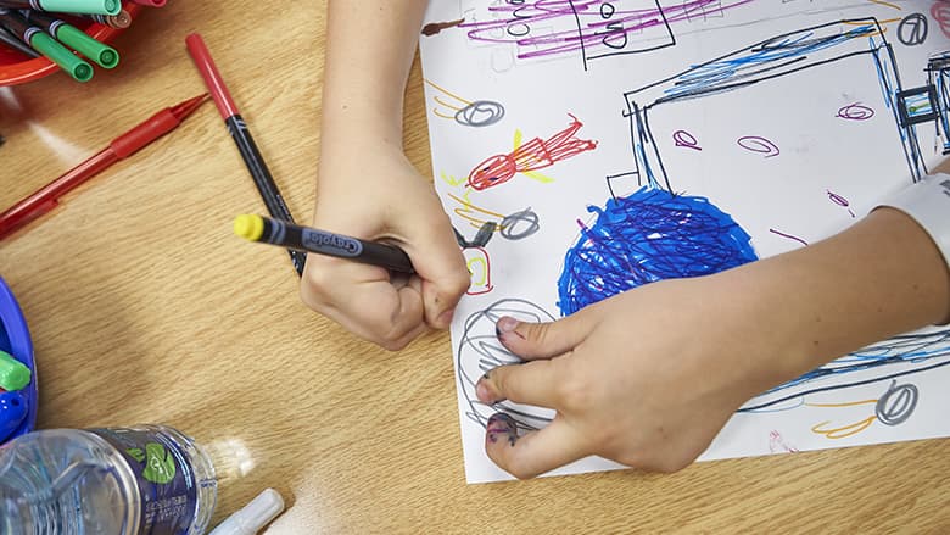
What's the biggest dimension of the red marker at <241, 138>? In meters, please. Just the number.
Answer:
0.135
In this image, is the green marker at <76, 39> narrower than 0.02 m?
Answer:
yes
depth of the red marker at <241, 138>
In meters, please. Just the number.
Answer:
0.543
